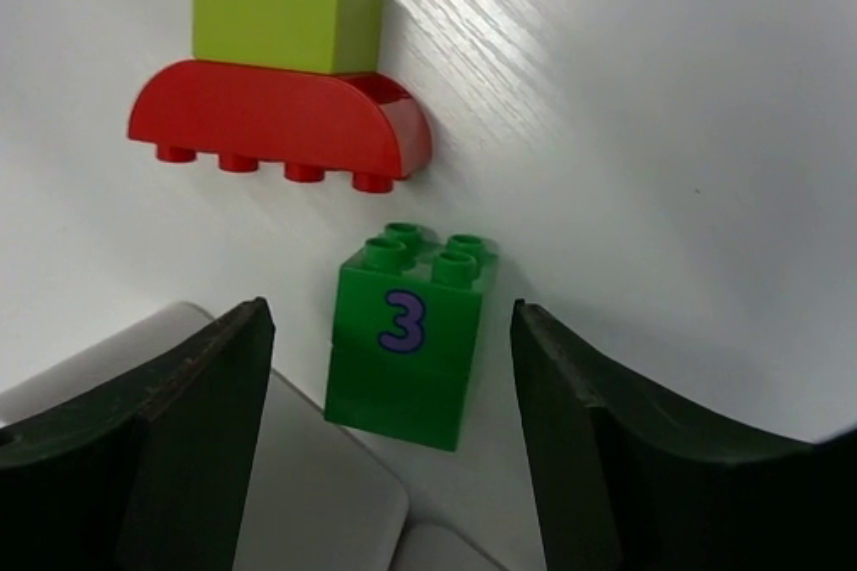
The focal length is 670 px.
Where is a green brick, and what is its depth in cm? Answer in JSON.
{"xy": [261, 17], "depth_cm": 13.4}
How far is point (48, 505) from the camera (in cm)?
6.2
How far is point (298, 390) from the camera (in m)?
0.188
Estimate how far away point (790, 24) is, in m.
0.139
